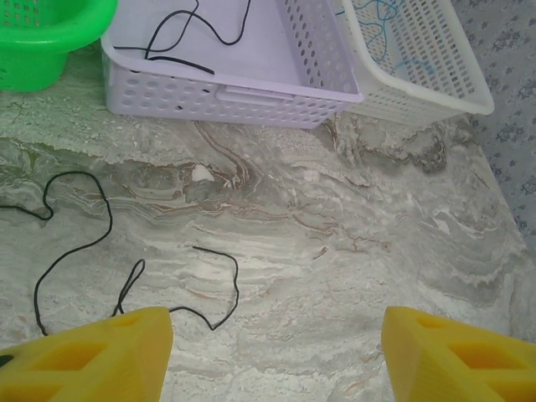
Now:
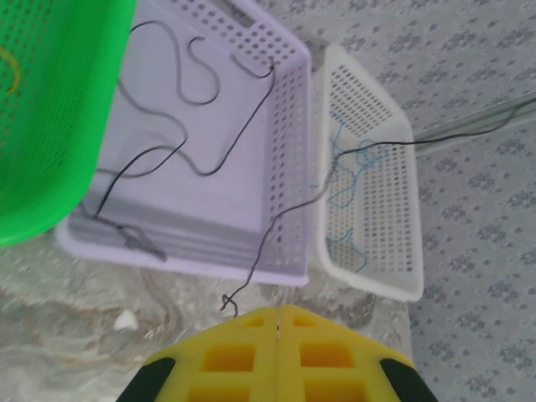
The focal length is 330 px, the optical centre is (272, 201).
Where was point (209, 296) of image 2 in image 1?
[273, 149]
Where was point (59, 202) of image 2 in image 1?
[96, 12]
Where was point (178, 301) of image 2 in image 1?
[244, 155]
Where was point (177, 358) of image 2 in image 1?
on the gripper
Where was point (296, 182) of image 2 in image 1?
[320, 21]
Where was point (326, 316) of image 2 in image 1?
[396, 163]
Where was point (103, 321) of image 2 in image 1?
[180, 174]
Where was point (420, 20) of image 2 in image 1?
out of view
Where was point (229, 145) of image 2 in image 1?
[243, 15]
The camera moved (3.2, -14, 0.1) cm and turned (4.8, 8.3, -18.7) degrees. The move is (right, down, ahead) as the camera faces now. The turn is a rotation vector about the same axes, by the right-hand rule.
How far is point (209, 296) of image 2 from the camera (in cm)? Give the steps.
Same point in image 1: (273, 149)
Lens distortion: small
Without the rotation = (273, 149) rotated by (-4.8, -8.3, 18.7) degrees = (238, 172)
Disparity in y = 172 - 296 = -124 px
Pixels from centre = 172 - 201 = -29 px
Depth = (focal length × move down - pixels from centre × move ahead) / disparity = (330 × (-14) - (-29) × 0.1) / (-124) = (-4620 - (-2.9)) / (-124) = -4617.1 / (-124) = 37.2 cm
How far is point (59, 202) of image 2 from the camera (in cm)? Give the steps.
Same point in image 1: (96, 12)
Lens distortion: small
Without the rotation = (96, 12) rotated by (-4.8, -8.3, 18.7) degrees = (112, -20)
Disparity in y = -20 - 202 = -222 px
Pixels from centre = -20 - 201 = -221 px
Depth = (focal length × move down - pixels from centre × move ahead) / disparity = (330 × (-14) - (-221) × 0.1) / (-222) = (-4620 - (-22.1)) / (-222) = -4597.9 / (-222) = 20.7 cm
